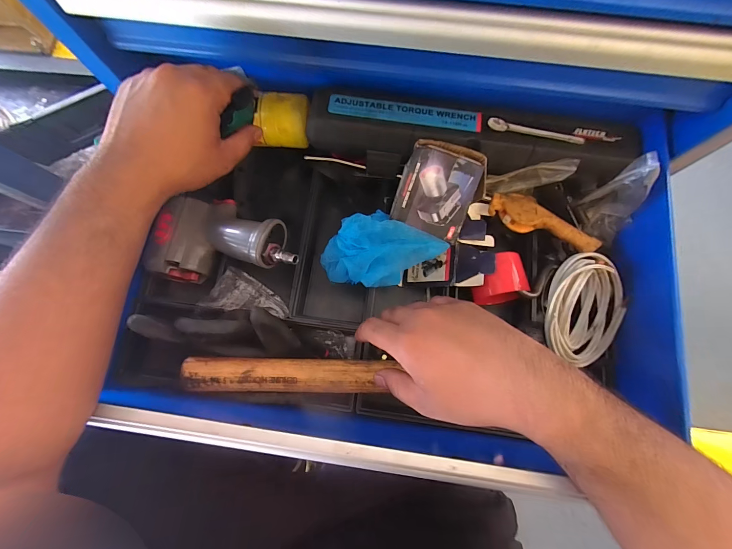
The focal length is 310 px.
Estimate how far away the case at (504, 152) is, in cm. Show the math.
Edge pixels: (306, 120), (632, 160)
Physical size across the line of sight ≈ 39.5 cm
Size in the image = √((632 - 306)² + (160 - 120)²) = 328 px
Distance = focal length × physical size / size in the image = 310 × 39.5 / 328 = 37.3 cm
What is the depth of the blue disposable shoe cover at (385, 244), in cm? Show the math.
Edge pixels: (323, 249), (447, 248)
Physical size across the line of sight ≈ 13.7 cm
Size in the image = √((447 - 323)² + (249 - 248)²) = 124 px
Distance = focal length × physical size / size in the image = 310 × 13.7 / 124 = 34.2 cm
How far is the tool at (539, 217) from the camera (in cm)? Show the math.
Edge pixels: (488, 207), (601, 242)
Physical size across the line of sight ≈ 14.2 cm
Size in the image = √((601 - 488)² + (242 - 207)²) = 118 px
Distance = focal length × physical size / size in the image = 310 × 14.2 / 118 = 37.3 cm
